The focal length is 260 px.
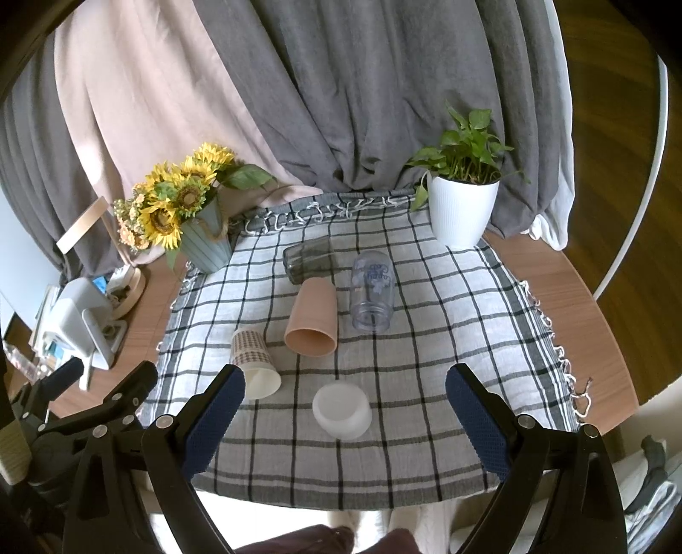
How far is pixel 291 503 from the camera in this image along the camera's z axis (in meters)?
0.247

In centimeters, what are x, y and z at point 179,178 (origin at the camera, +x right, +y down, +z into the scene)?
(-30.2, -20.8, 37.6)

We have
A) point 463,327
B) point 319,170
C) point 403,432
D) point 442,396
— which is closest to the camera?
point 403,432

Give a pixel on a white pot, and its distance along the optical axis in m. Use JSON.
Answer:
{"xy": [463, 213], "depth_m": 0.427}

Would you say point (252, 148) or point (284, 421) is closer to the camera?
point (284, 421)

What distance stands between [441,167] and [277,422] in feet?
1.543

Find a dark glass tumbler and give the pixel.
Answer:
[309,258]

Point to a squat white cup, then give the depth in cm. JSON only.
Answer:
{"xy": [342, 409], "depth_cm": 26.4}

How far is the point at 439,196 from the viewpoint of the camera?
429mm

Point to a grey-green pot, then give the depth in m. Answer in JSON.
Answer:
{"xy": [205, 243], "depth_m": 0.498}

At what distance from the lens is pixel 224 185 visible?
0.505 metres

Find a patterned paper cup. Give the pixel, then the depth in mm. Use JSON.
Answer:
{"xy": [254, 362], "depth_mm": 323}

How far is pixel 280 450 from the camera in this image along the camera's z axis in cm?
29.8

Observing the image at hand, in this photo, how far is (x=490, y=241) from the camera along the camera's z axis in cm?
50.5

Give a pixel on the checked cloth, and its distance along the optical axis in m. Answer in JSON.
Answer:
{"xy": [426, 384], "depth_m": 0.333}

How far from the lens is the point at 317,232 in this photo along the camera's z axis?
595mm

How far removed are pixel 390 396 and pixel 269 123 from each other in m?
0.586

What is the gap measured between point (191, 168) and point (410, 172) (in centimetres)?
49.2

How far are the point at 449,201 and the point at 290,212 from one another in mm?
379

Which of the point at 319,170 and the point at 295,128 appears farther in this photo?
the point at 319,170

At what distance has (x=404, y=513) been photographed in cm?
22.4

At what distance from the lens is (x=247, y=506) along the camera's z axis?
245mm

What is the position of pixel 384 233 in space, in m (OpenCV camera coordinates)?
(0.086, -0.130, 0.561)
